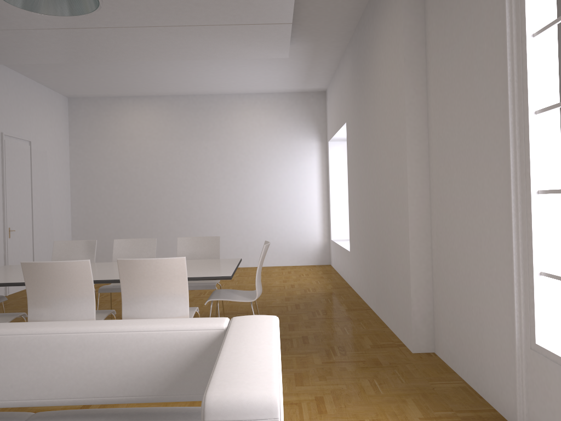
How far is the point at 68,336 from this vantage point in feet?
5.64

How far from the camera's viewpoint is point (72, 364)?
1696 mm

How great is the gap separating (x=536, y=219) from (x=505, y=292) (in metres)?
0.51

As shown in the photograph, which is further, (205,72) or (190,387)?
(205,72)

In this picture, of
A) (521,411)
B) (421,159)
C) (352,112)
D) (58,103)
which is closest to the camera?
(521,411)

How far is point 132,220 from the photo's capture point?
975 centimetres

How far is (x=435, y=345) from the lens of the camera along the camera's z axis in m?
4.01

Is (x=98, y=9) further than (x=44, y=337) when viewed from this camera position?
Yes

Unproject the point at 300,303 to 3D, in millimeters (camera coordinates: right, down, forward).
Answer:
(253, 1305, 6151)

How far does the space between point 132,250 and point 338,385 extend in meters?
2.94

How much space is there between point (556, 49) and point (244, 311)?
4411 mm

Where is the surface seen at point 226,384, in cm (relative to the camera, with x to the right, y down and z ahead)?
(-13, 44, 116)

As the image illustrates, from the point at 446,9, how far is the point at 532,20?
119 centimetres

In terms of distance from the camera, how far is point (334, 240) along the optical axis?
370 inches

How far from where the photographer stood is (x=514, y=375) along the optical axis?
2680 mm

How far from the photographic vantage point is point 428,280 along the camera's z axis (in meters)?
4.04

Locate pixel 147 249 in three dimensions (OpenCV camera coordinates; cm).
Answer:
(-147, 54, 536)

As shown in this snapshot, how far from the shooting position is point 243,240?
978 cm

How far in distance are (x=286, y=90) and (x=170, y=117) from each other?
7.85 feet

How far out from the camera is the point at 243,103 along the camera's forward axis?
32.1 ft

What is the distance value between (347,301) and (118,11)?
4.29m

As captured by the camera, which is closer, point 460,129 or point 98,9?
point 98,9

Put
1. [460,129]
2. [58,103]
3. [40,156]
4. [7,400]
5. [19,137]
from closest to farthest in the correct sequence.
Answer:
[7,400] → [460,129] → [19,137] → [40,156] → [58,103]
